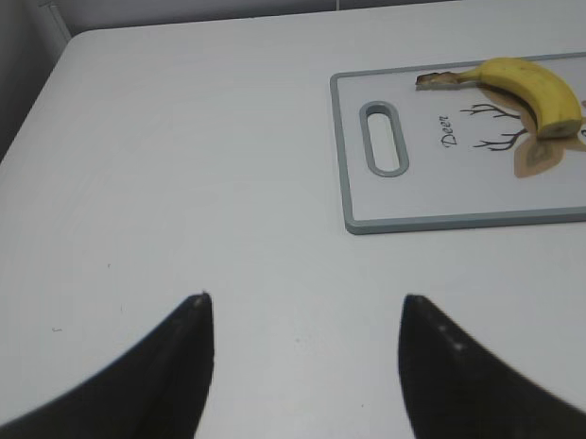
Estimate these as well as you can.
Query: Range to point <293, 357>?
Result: 0.342 meters
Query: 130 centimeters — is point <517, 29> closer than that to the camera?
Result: yes
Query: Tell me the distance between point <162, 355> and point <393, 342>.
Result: 0.280 meters
